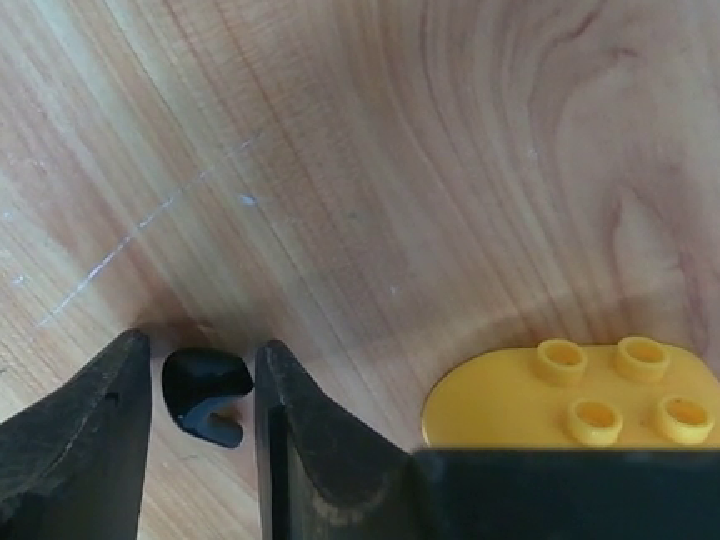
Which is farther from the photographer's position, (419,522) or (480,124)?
(480,124)

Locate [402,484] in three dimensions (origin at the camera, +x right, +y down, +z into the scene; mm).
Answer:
(2, 12, 40)

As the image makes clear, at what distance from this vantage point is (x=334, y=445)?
87 mm

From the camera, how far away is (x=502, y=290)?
0.15 m

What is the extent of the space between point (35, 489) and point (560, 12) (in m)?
0.10

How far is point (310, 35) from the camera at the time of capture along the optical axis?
0.11 metres

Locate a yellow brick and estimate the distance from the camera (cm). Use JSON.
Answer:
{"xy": [597, 392], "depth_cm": 14.8}

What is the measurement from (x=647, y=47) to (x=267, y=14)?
62 millimetres

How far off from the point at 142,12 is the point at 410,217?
0.198 ft

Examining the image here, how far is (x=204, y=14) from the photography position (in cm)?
10.9

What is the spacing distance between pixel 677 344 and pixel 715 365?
0.039 ft

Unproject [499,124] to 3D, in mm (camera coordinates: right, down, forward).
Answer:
(23, -25, 128)

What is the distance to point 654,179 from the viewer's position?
139mm

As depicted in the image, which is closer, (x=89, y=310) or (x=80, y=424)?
(x=80, y=424)

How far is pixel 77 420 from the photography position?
0.09 metres

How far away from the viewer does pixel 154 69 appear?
0.11 m

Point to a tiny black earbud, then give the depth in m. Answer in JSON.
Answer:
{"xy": [204, 392], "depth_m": 0.143}

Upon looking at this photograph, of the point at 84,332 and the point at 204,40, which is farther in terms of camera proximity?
the point at 84,332

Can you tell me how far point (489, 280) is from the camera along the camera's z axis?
0.485 feet
